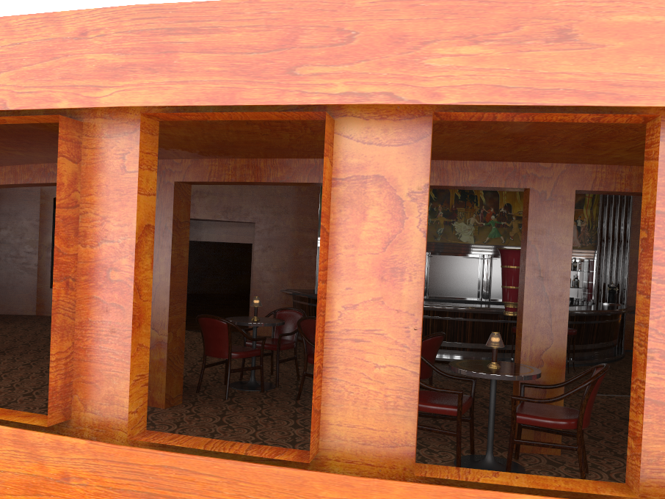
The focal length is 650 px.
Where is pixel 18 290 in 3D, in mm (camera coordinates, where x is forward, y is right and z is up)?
(12409, -6033, -783)

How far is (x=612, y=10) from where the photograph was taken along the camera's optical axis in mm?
2422

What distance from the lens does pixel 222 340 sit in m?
6.35

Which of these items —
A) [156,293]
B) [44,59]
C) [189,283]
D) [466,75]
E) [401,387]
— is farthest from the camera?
[189,283]

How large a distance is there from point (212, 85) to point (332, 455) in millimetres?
1649

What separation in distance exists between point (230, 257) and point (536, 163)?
23031 mm

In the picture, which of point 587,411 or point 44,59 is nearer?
point 44,59

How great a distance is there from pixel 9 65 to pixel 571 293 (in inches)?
547

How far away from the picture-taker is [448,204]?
14.6 metres

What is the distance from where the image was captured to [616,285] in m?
14.5

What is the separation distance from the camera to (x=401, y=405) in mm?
2737

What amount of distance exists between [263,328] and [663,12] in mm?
12281

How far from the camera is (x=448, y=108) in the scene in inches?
107

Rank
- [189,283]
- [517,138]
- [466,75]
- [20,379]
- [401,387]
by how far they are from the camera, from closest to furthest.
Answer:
1. [466,75]
2. [401,387]
3. [517,138]
4. [20,379]
5. [189,283]

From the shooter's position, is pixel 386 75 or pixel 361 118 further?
pixel 361 118

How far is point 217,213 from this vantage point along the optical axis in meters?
13.7

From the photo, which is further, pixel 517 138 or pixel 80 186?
pixel 517 138

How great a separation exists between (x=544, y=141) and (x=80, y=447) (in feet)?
10.5

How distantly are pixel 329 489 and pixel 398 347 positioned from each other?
64 cm

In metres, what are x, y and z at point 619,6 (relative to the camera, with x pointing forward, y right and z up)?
(2.42, 1.05, 0.89)

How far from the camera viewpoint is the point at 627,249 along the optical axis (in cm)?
1442

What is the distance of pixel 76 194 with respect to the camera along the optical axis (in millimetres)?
3101

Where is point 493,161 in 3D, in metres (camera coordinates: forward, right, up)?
(5.10, 1.25, 0.68)
